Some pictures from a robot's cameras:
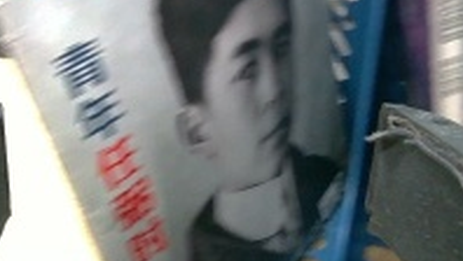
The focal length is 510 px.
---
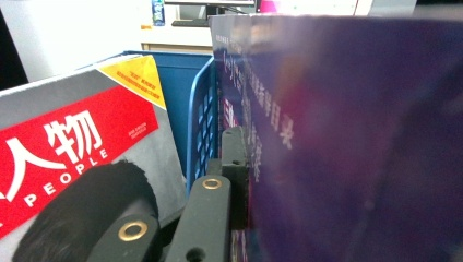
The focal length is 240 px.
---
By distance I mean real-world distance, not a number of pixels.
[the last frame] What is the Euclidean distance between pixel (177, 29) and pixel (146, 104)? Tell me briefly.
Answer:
I get 51.4 inches.
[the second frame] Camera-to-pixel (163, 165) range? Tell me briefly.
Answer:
Close to 8.8 inches.
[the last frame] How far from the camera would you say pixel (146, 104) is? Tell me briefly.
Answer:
Somewhere near 8.0 inches.
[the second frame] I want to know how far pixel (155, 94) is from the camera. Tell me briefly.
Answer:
8.1 inches from the camera.
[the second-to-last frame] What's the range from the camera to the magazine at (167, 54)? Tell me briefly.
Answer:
8.0 inches, roughly.
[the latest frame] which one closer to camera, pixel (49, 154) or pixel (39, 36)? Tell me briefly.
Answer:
The nearer one is pixel (49, 154).
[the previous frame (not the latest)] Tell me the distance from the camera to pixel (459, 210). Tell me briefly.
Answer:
About 3.4 inches.
